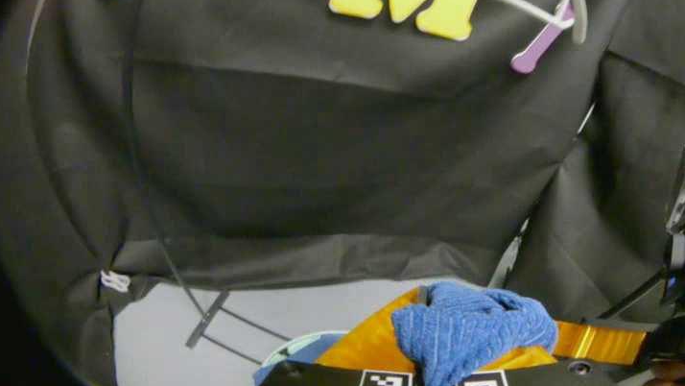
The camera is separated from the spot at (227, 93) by 61 cm.
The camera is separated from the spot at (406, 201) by 90 cm.
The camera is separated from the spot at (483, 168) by 81 cm.
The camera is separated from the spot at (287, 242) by 103 cm.
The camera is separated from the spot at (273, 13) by 50 cm.
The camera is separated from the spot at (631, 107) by 53 cm.
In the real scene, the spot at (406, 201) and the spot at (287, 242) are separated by 44 cm, point to point.
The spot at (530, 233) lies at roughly 95 cm from the camera.
